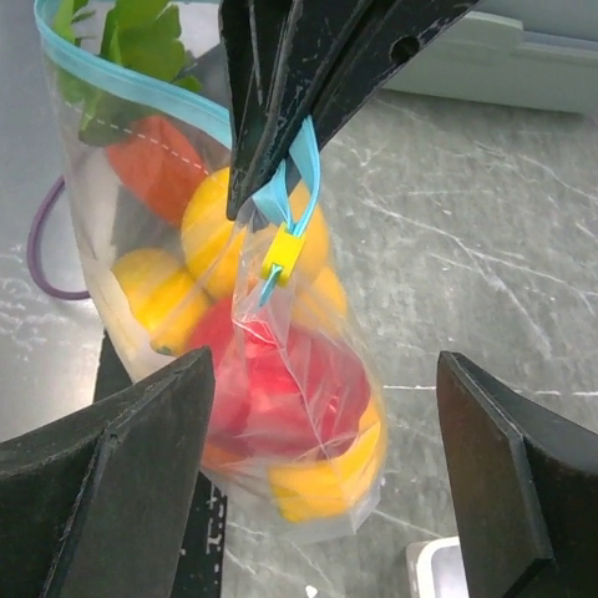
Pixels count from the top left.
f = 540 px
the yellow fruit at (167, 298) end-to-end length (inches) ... 2.0
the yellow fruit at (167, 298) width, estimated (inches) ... 1.4
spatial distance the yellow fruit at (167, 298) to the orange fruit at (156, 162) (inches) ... 2.6
